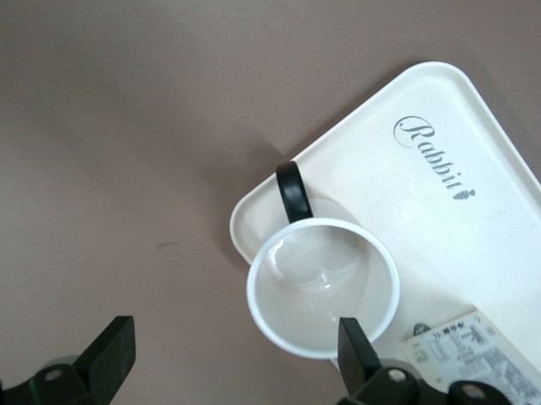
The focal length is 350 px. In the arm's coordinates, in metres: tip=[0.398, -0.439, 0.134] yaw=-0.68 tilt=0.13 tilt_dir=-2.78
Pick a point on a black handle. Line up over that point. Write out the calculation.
Black handle: at (292, 188)
Going straight down, the gripper lands at: (247, 288)
Gap right in the image ≈ 0.028 m
Gap up in the image ≈ 0.060 m
Image right, in the arm's axes = (cos(yaw), sin(yaw)) = (cos(-0.68), sin(-0.68)) = (0.778, -0.629)
Image up, in the arm's axes = (-sin(yaw), cos(yaw)) = (0.629, 0.778)
Move = gap right × image right + gap up × image up = 0.028 × (0.778, -0.629) + 0.060 × (0.629, 0.778) = (0.060, 0.029) m
New position = tip + move = (0.398, -0.439) + (0.060, 0.029) = (0.458, -0.410) m
Distance to move = √(0.060² + 0.029²) = 0.067 m
Lined up before moving (within 0.02 m)? 0.067 ≥ 0.02, so no
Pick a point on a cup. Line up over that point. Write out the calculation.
Cup: at (323, 269)
Going straight down, the gripper lands at: (247, 288)
Gap right in the image ≈ 0.057 m
Gap up in the image ≈ -0.020 m (measured parallel to the ground, though from here the point appears above the landing spot)
Image right, in the arm's axes = (cos(yaw), sin(yaw)) = (cos(-0.68), sin(-0.68)) = (0.778, -0.629)
Image up, in the arm's axes = (-sin(yaw), cos(yaw)) = (0.629, 0.778)
Move = gap right × image right + gap up × image up = 0.057 × (0.778, -0.629) + (-0.020) × (0.629, 0.778) = (0.032, -0.051) m
New position = tip + move = (0.398, -0.439) + (0.032, -0.051) = (0.430, -0.490) m
Distance to move = √(0.032² + (-0.051)²) = 0.060 m
Lined up before moving (within 0.02 m)? 0.060 ≥ 0.02, so no
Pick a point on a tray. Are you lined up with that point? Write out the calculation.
Tray: at (420, 162)
Going straight down, the gripper lands at: (247, 288)
Gap right in the image ≈ 0.133 m
Gap up in the image ≈ 0.070 m
Image right, in the arm's axes = (cos(yaw), sin(yaw)) = (cos(-0.68), sin(-0.68)) = (0.778, -0.629)
Image up, in the arm's axes = (-sin(yaw), cos(yaw)) = (0.629, 0.778)
Move = gap right × image right + gap up × image up = 0.133 × (0.778, -0.629) + 0.070 × (0.629, 0.778) = (0.148, -0.029) m
New position = tip + move = (0.398, -0.439) + (0.148, -0.029) = (0.546, -0.468) m
Distance to move = √(0.148² + (-0.029)²) = 0.151 m
Lined up (within 0.02 m)? 0.151 ≥ 0.02, so no
